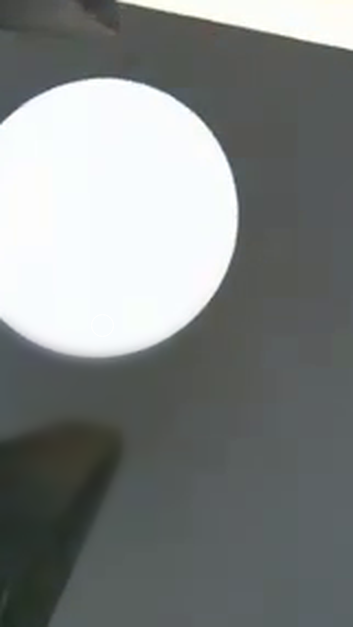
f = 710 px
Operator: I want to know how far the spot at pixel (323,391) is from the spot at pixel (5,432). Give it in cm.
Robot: ~8 centimeters
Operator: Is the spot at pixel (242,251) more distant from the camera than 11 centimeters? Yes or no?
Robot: yes
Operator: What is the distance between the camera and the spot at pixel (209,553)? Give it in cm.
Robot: ~19 centimeters
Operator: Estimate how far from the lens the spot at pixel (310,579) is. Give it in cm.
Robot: ~18 centimeters
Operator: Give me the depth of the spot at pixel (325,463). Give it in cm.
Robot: ~18 centimeters
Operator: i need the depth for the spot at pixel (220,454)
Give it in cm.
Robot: ~18 centimeters
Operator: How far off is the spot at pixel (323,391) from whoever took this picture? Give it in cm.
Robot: ~18 centimeters
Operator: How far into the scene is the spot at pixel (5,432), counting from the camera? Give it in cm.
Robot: ~19 centimeters
